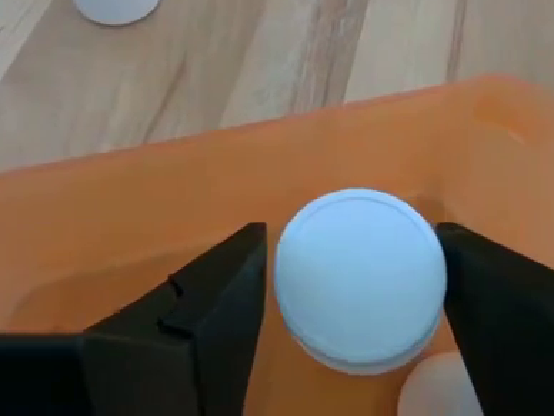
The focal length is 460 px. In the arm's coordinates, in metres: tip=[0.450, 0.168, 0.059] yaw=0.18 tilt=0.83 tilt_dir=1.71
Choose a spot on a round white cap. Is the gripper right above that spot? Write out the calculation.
Round white cap: at (357, 259)
Where the gripper would land: (349, 239)
Offset right in the picture ≈ -0.001 m
Offset up in the picture ≈ -0.009 m
Picture right, in the arm's axes = (cos(yaw), sin(yaw)) = (cos(0.18), sin(0.18)) = (0.984, 0.179)
Picture up, in the arm's axes = (-sin(yaw), cos(yaw)) = (-0.179, 0.984)
Move = offset right × picture right + offset up × picture up = -0.001 × (0.984, 0.179) + (-0.009) × (-0.179, 0.984) = (0.001, -0.009) m
Goal = tip + move = (0.450, 0.168) + (0.001, -0.009) = (0.451, 0.159) m
Distance to move = √(0.001² + (-0.009)²) = 0.009 m
Lined up (within 0.02 m)? 0.009 < 0.02, so yes
